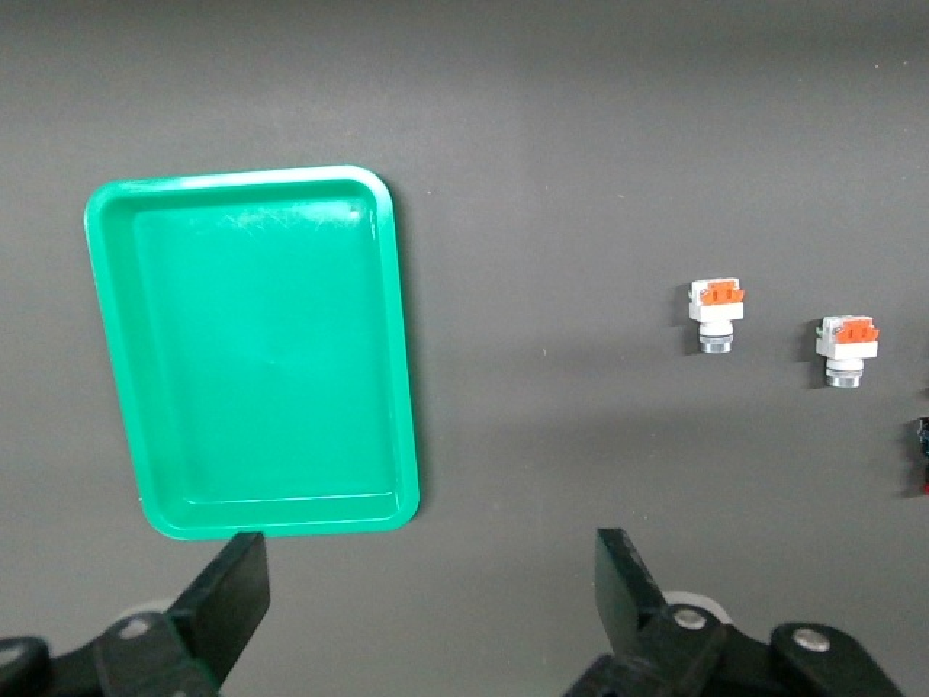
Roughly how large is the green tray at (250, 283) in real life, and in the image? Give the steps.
Actual size ≈ 33.0 cm
Edge pixels: (235, 174), (268, 534)
Size in the image = √((268 − 235)² + (534 − 174)²) = 362 px
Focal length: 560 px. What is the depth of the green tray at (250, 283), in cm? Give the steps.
Depth = focal length × actual size ÷ size in the image = 560 × 33.0 ÷ 362 = 51.0 cm
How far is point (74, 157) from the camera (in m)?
0.490
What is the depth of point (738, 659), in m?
0.100
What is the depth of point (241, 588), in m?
0.134
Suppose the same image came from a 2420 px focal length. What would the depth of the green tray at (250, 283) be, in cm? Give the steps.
Depth = focal length × actual size ÷ size in the image = 2420 × 33.0 ÷ 362 = 220.6 cm
